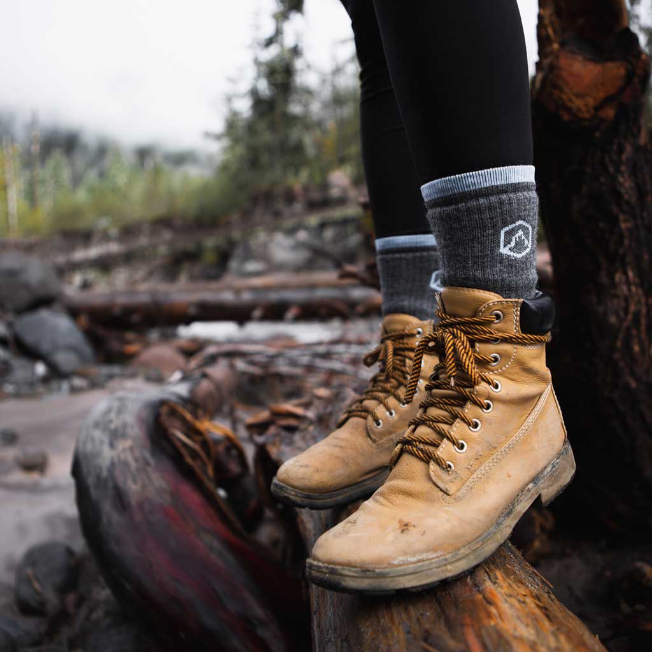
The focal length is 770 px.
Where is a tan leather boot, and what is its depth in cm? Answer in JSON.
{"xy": [461, 452], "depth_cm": 70.2}
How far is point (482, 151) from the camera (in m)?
0.689
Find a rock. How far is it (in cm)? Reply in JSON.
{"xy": [54, 340], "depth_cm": 301.7}
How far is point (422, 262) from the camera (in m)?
0.880
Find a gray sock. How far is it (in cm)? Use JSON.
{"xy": [486, 229], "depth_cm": 69.9}
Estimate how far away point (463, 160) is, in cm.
69.2
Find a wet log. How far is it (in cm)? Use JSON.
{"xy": [226, 301], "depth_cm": 318.3}
